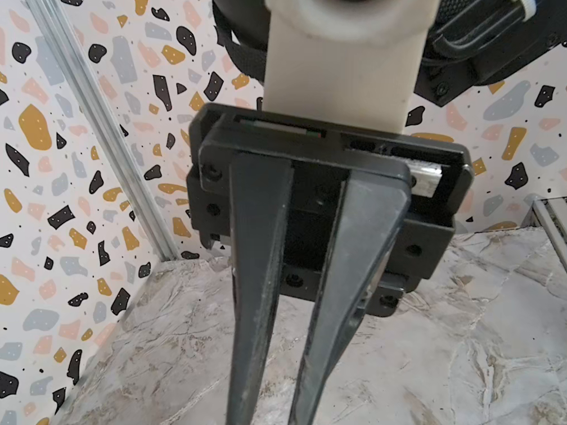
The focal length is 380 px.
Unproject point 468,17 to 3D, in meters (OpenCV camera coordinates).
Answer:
(0.080, -0.077, 0.184)

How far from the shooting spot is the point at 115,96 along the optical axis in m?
0.731

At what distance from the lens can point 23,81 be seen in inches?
24.15

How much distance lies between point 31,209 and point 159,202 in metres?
0.276

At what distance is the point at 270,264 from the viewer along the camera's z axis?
0.108 meters

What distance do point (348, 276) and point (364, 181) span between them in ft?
0.099

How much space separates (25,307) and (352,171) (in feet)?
2.010

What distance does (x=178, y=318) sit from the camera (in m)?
0.648

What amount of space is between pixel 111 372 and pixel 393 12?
2.085 feet

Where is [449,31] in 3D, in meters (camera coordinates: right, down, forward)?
(0.072, -0.073, 0.184)

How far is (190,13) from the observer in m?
0.641

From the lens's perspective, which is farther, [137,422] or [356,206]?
[137,422]

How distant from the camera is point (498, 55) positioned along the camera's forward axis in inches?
7.48

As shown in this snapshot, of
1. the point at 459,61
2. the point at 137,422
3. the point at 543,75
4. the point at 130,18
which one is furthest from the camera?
the point at 130,18

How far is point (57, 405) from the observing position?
56.1 cm

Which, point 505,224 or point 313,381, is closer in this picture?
point 313,381

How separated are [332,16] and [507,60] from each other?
130mm

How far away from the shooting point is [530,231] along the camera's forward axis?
615mm

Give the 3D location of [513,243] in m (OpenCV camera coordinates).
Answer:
(0.351, 0.049, 0.601)

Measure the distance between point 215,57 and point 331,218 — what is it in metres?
0.584

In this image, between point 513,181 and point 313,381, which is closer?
point 313,381

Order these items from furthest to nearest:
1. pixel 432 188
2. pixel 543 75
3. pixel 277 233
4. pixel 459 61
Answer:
1. pixel 543 75
2. pixel 459 61
3. pixel 432 188
4. pixel 277 233

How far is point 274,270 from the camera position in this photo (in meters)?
0.108
